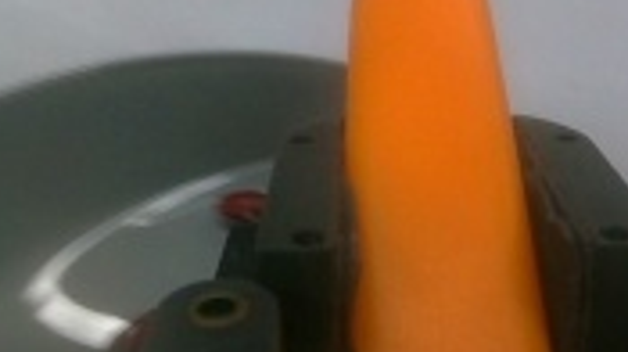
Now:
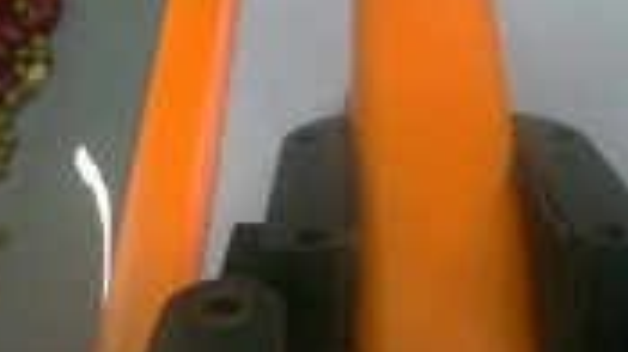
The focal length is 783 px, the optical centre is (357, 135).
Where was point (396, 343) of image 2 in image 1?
moved
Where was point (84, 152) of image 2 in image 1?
hidden
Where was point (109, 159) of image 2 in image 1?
hidden
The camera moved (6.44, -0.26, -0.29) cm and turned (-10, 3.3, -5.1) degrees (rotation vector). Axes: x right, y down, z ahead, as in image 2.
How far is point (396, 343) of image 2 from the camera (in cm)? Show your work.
Same point in image 1: it moved, so can't triangulate
Estimated depth ≈ 8.2 cm
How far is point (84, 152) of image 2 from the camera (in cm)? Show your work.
Same point in image 1: hidden, so can't triangulate
Estimated depth ≈ 18.0 cm
